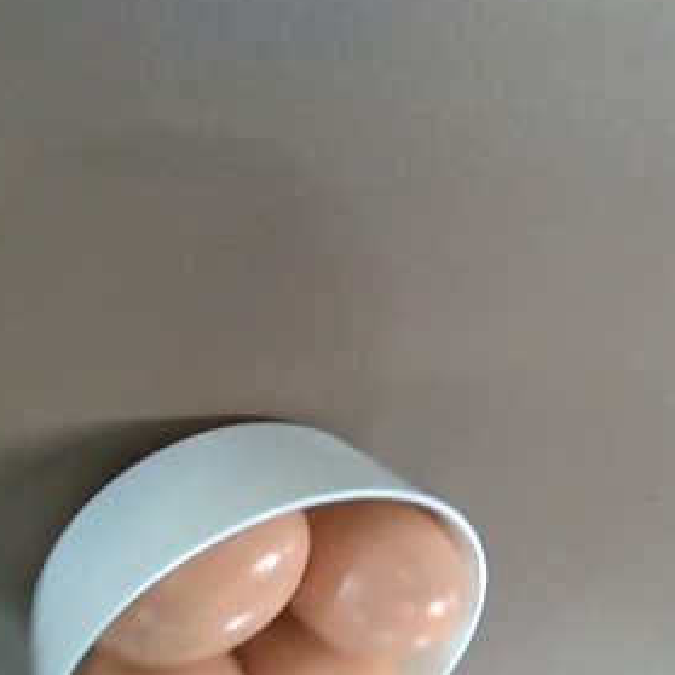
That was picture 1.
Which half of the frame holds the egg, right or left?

left

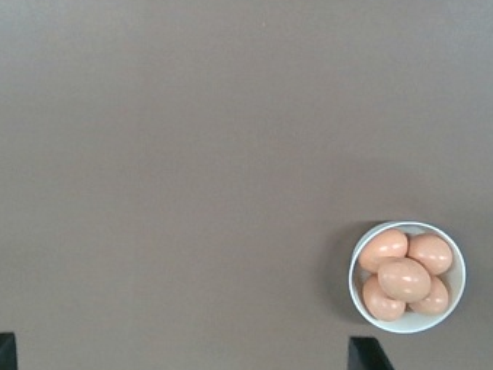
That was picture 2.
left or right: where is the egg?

right

